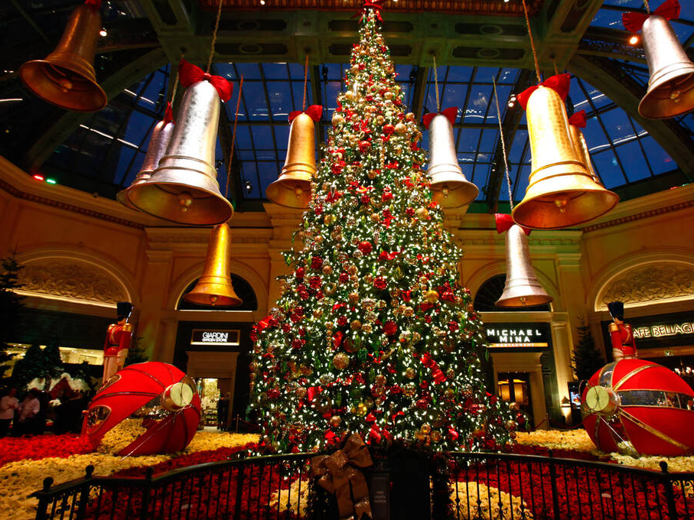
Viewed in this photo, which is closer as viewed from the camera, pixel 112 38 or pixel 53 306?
pixel 112 38

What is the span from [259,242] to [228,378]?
5180 millimetres

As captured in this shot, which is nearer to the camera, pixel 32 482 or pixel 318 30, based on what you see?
pixel 32 482

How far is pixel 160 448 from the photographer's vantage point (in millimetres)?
8028

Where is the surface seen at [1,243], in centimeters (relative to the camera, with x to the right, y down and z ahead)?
(-1087, -54, 1441)

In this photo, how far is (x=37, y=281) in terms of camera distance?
15.4 m

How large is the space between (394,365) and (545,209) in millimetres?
2173

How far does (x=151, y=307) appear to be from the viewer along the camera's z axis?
16.6 meters

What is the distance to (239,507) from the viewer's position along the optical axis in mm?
4464

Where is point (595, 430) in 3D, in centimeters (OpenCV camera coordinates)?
(455, 312, 772)

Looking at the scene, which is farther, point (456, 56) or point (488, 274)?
point (488, 274)

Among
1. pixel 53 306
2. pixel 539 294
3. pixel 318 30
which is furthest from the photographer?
pixel 53 306

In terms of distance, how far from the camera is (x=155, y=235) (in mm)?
17419

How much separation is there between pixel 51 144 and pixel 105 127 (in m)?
2.14

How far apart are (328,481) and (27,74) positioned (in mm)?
4595

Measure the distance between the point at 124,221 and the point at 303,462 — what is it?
1500cm

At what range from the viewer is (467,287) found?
1647cm

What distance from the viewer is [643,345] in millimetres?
14466

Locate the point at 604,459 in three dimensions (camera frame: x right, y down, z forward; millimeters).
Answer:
(4444, 3437, 7270)

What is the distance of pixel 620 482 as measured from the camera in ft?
13.9

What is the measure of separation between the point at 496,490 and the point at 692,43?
13824 millimetres

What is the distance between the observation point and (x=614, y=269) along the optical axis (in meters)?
15.8

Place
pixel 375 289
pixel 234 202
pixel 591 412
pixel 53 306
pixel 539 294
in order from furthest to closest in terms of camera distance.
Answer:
pixel 234 202
pixel 53 306
pixel 591 412
pixel 539 294
pixel 375 289
